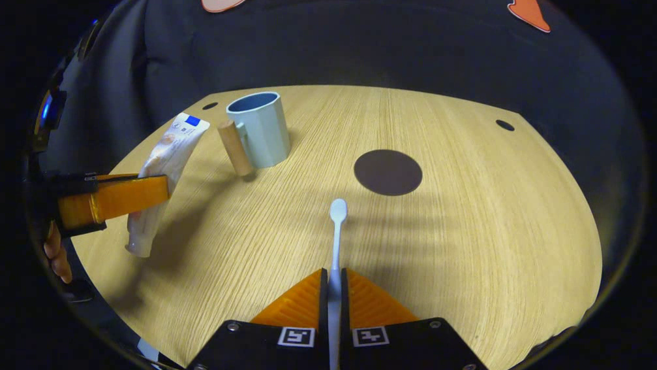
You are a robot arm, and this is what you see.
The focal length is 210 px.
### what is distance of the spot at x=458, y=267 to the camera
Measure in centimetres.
~15.9 centimetres

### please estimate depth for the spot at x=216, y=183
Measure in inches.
~11.0 inches

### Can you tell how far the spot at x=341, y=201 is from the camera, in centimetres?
~19.5 centimetres

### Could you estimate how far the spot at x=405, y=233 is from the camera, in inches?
~7.8 inches

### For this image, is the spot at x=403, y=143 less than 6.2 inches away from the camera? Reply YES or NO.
NO

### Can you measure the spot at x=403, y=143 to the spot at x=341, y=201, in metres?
~0.185 metres

